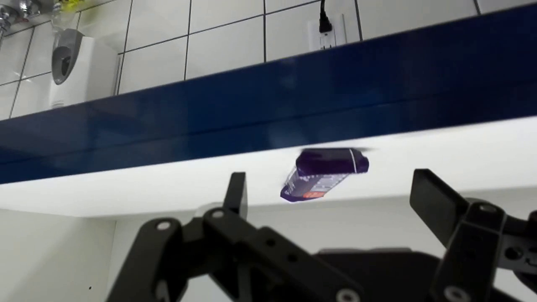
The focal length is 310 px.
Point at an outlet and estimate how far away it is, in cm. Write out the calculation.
Position in the image: (323, 41)
Endpoints: (308, 34), (344, 30)
Span in the image = sqrt((344 - 308)**2 + (34 - 30)**2) = 36 px
Real span ~ 7.3 cm
Depth = focal length * real span / span in the image = 310 * 7.3 / 36 = 62.9 cm
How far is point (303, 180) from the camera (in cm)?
22.6
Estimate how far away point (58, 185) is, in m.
0.305
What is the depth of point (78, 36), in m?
0.739
